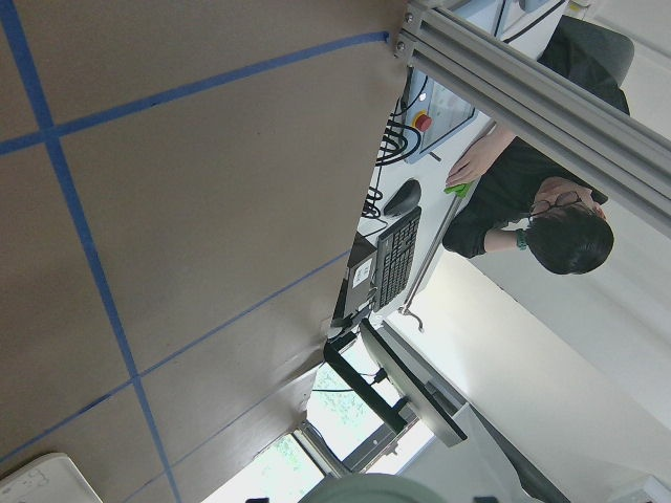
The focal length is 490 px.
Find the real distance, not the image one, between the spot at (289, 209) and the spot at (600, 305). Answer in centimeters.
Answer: 215.9 cm.
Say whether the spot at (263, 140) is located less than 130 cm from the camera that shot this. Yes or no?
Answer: Yes.
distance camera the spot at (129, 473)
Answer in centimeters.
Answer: 82.2 cm.
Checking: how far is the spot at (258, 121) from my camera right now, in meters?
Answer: 0.480 m.
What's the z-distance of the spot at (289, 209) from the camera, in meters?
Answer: 0.624 m.
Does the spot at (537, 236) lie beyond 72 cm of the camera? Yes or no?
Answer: Yes.
